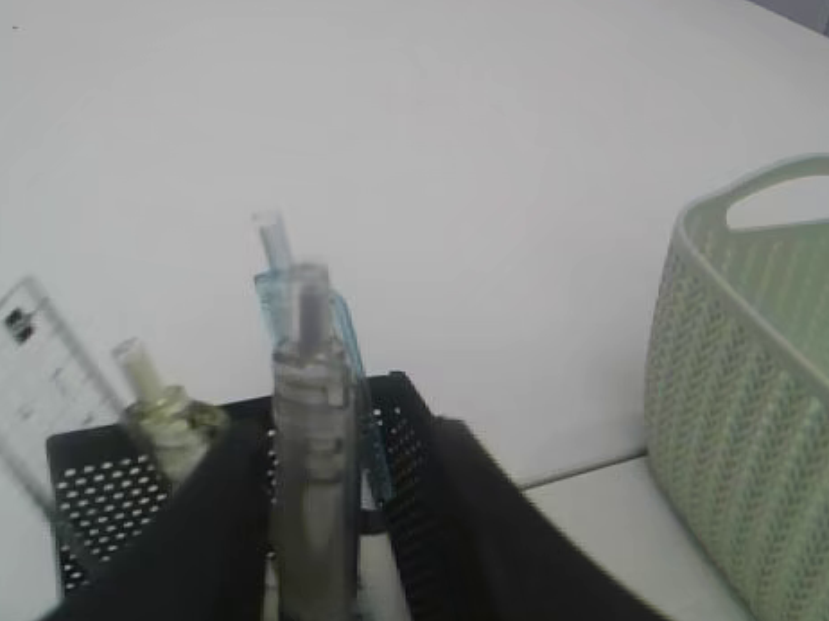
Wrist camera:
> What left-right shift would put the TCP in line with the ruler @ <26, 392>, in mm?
left by 48 mm
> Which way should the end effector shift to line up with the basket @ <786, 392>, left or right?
right
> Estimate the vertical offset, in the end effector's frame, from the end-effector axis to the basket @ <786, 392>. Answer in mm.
down by 42 mm
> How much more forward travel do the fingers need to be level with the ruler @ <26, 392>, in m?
approximately 0.017 m
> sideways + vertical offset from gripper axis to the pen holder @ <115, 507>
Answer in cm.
left by 3.9 cm; down by 2.3 cm
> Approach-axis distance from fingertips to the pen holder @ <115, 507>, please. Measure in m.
approximately 0.026 m
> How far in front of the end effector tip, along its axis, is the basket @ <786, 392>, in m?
approximately 0.099 m
